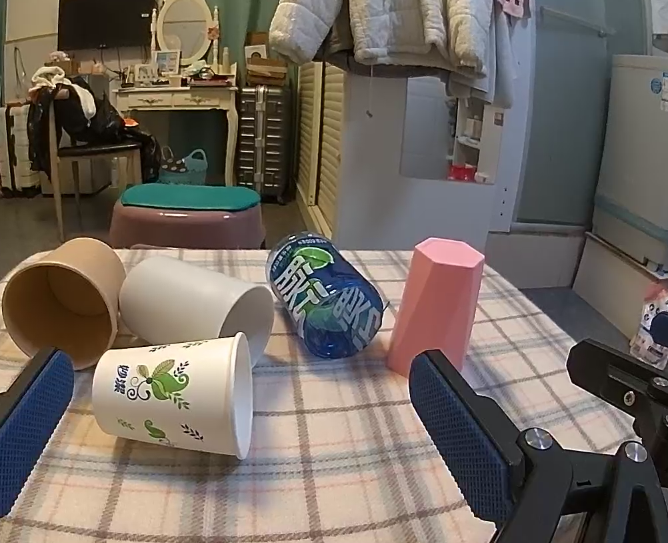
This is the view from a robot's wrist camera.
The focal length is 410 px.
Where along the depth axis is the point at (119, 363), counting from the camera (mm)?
196mm.
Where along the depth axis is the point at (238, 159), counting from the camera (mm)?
2331mm.
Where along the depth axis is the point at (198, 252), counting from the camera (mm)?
467mm.
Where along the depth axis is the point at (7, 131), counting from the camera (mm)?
1936mm.
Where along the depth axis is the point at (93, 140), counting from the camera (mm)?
1558mm.
